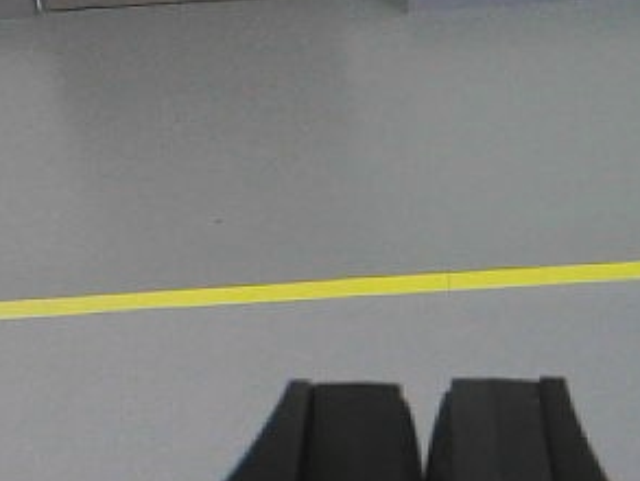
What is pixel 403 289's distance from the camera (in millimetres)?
1734

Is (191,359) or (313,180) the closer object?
(191,359)

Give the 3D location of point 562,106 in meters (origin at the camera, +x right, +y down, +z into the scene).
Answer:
(0.519, -0.288, 2.262)

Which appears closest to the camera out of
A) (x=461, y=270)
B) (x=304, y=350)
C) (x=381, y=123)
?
(x=304, y=350)

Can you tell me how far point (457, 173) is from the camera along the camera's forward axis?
2.063 meters

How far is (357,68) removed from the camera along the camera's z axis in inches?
102.55

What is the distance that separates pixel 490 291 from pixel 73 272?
2.415 feet

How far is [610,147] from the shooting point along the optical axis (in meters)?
2.069

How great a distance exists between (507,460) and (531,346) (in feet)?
4.843

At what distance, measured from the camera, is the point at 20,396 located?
163.9cm

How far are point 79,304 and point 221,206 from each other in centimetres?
36.0

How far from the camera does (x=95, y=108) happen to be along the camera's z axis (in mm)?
2590

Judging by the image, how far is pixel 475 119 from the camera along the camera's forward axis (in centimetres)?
226.3

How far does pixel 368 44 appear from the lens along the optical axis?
273.3 centimetres

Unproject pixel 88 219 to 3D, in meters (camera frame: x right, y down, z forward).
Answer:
(-0.437, -0.041, 2.106)

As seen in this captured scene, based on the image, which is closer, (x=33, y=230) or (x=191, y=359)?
(x=191, y=359)

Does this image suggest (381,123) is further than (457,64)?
No

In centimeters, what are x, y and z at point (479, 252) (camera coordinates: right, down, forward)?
(26.9, 2.1, 180.3)

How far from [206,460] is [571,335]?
0.546 m

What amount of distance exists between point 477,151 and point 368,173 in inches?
8.83

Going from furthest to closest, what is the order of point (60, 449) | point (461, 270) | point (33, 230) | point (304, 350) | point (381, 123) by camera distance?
point (381, 123) > point (33, 230) > point (461, 270) > point (304, 350) > point (60, 449)

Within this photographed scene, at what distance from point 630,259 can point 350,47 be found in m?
1.219

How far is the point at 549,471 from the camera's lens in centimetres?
11.5
